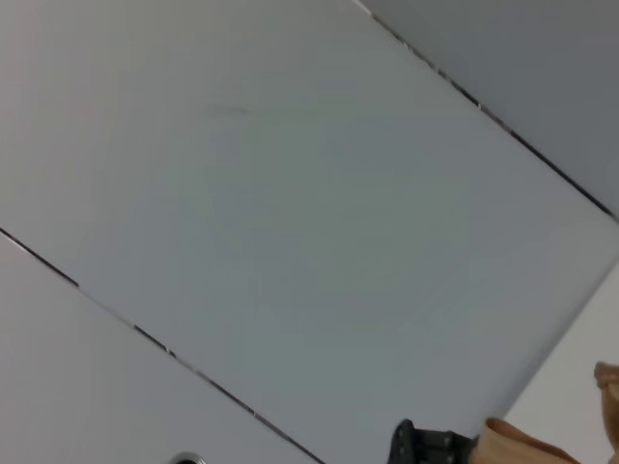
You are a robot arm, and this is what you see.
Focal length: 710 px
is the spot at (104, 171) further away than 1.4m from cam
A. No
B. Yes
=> A
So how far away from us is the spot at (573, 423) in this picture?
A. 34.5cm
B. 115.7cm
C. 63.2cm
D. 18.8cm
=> C
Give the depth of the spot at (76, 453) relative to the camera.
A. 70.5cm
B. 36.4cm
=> A
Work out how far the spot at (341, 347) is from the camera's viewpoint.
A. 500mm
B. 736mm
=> B
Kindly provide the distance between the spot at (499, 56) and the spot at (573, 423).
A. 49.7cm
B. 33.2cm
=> B
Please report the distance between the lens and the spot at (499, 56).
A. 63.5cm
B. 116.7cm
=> A
